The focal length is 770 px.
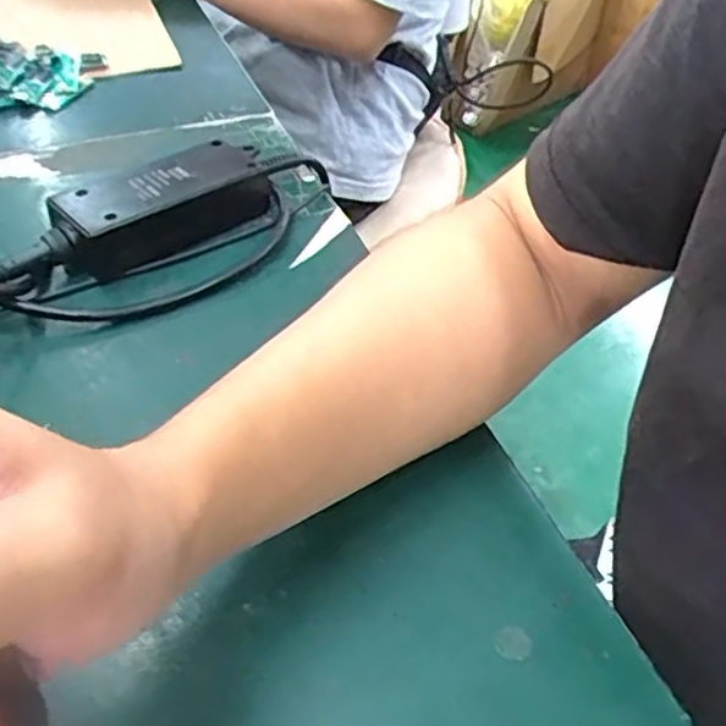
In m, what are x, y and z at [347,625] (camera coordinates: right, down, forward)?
(-0.006, 0.097, 0.285)

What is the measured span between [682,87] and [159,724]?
0.278 metres

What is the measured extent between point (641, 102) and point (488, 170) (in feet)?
5.848

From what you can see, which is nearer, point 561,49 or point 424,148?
point 424,148

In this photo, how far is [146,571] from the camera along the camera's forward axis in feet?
0.570

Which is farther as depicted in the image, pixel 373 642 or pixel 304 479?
pixel 373 642

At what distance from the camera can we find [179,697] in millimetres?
260

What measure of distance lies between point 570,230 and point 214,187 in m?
0.207

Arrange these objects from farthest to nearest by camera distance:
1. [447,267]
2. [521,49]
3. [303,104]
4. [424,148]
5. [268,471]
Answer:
[521,49], [424,148], [303,104], [447,267], [268,471]

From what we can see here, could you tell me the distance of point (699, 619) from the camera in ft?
1.011

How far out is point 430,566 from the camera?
30.5cm

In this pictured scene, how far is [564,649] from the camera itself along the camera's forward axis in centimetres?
27.7

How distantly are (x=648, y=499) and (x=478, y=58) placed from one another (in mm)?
1822

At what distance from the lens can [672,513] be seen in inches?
11.99

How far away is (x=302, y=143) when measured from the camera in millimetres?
827

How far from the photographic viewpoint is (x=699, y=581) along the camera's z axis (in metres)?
0.305

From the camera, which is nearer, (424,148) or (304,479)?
(304,479)

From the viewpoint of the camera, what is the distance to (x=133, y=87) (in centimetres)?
59.7

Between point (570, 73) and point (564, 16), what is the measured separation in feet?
0.498

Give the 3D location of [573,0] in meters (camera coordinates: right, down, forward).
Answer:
(0.518, -0.891, 1.897)

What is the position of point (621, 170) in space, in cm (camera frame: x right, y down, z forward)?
(9.9, -7.4, 29.6)

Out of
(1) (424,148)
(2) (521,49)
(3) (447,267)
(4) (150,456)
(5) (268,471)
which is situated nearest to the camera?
(4) (150,456)

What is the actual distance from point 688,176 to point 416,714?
0.692 feet
